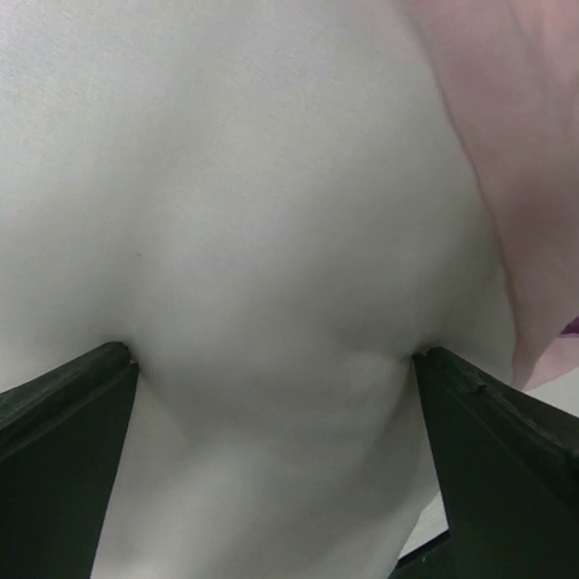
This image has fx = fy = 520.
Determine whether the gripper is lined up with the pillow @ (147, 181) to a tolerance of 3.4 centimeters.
Nope.
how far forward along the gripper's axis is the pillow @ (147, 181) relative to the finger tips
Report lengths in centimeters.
2.6
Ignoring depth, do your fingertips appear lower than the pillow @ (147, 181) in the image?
Yep.
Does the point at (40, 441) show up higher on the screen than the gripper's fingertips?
Nope.
